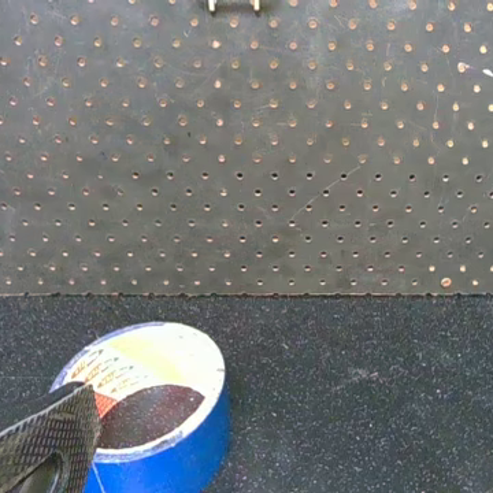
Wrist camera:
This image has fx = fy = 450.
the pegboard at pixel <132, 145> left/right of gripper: left
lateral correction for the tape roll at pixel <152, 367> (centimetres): 9.5 to the left
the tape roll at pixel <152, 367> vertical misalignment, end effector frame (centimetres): 11.7 down
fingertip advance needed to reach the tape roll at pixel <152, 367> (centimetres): 13.1
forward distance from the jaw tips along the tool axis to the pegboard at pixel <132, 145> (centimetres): 24.2
